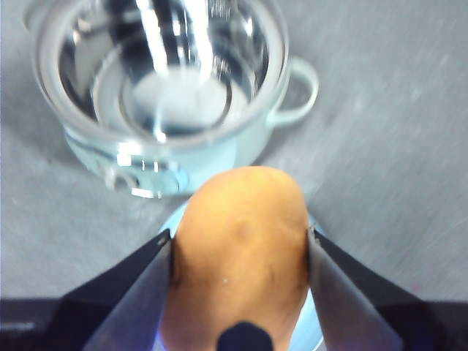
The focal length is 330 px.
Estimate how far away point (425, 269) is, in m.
0.385
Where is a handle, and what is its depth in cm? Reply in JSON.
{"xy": [301, 69], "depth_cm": 32.9}
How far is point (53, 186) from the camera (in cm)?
39.6
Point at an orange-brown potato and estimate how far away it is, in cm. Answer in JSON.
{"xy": [239, 243], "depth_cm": 10.7}
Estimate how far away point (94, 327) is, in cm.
7.0
